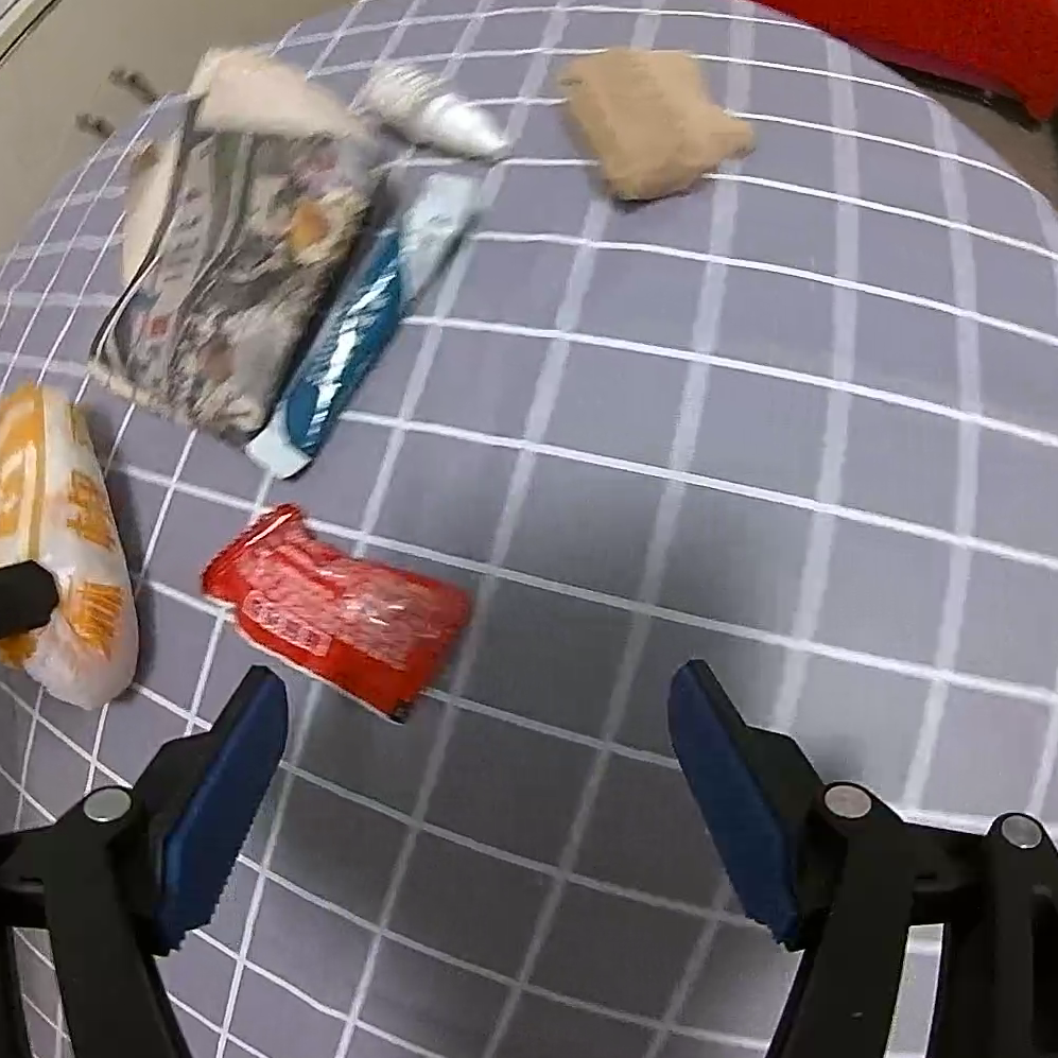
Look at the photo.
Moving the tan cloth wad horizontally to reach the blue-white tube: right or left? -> left
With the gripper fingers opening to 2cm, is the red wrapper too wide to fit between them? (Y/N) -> Y
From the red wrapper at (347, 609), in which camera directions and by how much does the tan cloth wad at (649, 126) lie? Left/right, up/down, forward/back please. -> right: 8.4cm, up: 14.0cm and forward: 1.4cm
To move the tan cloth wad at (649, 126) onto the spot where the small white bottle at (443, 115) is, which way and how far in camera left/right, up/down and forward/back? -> left: 6.4cm, up: 1.8cm and forward: 2.4cm
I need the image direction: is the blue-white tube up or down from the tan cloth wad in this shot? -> down
